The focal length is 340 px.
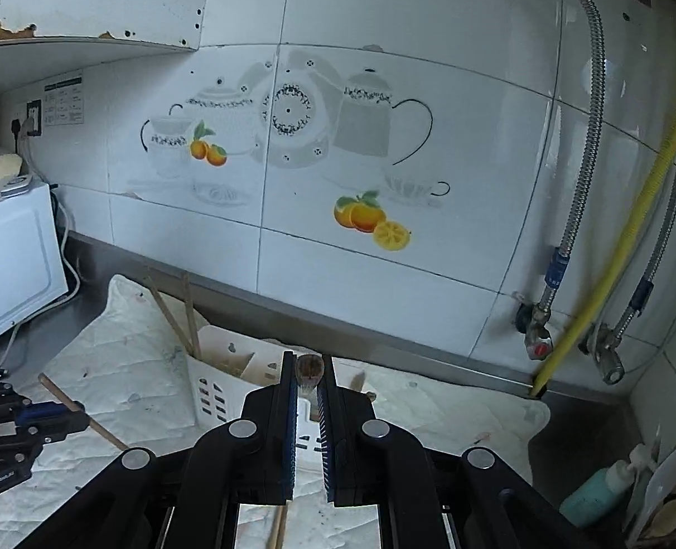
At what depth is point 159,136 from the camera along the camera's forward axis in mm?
447

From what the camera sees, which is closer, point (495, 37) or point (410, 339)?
point (495, 37)

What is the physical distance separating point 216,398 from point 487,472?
352mm

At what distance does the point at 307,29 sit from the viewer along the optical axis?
1.101 feet

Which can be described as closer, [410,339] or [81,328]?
[410,339]

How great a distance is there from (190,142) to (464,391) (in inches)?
20.89

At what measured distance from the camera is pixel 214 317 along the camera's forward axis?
53.2 centimetres

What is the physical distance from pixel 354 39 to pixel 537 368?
503 millimetres

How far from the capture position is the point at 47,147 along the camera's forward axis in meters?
0.523

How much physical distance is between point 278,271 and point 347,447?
428 mm

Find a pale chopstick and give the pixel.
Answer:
(191,319)

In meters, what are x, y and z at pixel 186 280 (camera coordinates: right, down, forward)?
(-0.243, 0.009, 0.516)

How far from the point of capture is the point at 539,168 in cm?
33.7

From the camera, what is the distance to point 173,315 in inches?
21.05

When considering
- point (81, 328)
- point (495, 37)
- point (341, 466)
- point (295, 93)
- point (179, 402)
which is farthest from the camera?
point (81, 328)

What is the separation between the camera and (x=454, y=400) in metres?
0.453

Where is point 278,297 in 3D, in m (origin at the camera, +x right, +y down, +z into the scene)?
(-0.089, 0.035, 0.512)

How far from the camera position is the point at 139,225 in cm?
53.2
